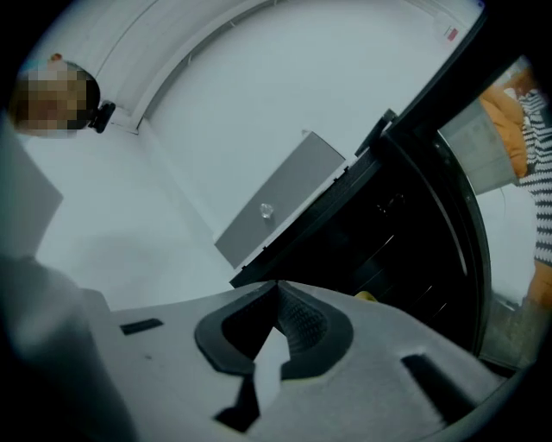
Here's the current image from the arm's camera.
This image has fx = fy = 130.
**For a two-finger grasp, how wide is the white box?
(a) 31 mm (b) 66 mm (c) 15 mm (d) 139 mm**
(b) 66 mm

